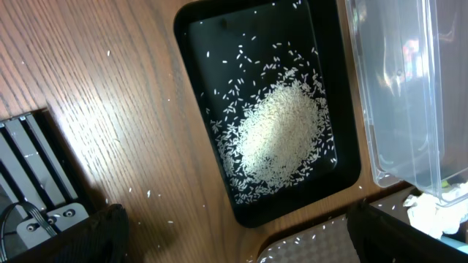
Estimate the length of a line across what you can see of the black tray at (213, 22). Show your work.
Real size: about 18.9 cm
Edge pixels: (204, 121), (346, 74)
Size in the image = sqrt((346 - 204)^2 + (121 - 74)^2) = 150 px
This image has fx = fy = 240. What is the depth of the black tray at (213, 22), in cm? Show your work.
Distance from the camera = focal length * real size / size in the image = 240 * 18.9 / 150 = 30.2 cm
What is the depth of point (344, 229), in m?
0.391
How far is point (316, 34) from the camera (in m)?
0.308
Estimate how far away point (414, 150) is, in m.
0.292
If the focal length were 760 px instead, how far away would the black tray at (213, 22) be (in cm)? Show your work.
Distance from the camera = focal length * real size / size in the image = 760 * 18.9 / 150 = 95.8 cm
